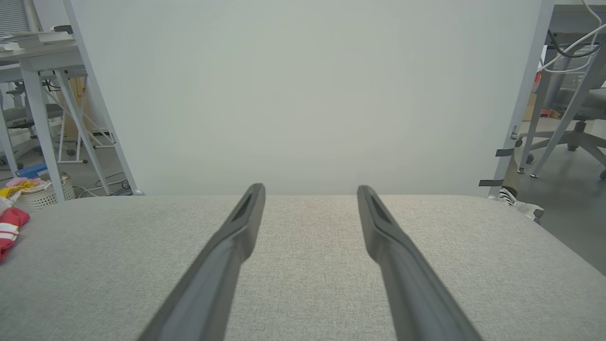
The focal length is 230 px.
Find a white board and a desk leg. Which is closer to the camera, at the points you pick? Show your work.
White board: at (306, 96), depth ~ 62.1 cm
Desk leg: at (62, 78), depth ~ 114.5 cm
Comparison: 62.1 < 114.5
Closer to the camera: white board
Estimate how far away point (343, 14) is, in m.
0.523
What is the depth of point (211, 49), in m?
0.601
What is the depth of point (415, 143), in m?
0.639
